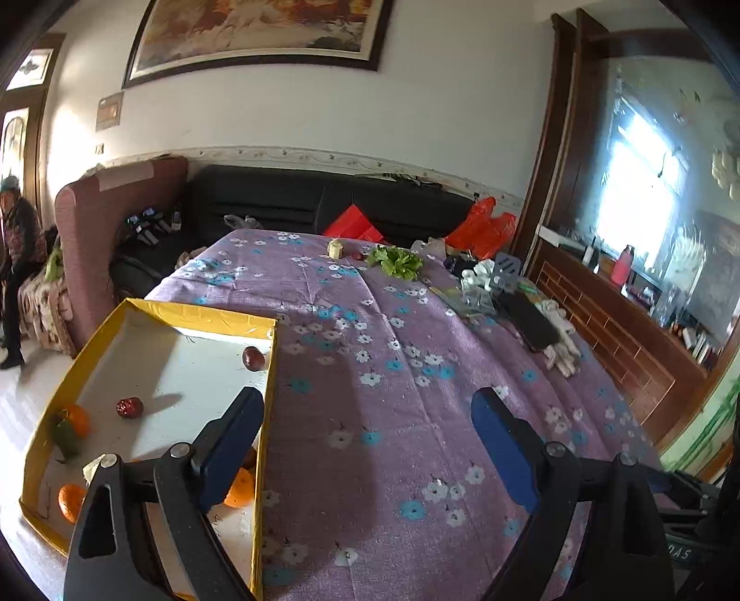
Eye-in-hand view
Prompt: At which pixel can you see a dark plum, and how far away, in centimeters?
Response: (254,358), 30.1 centimetres

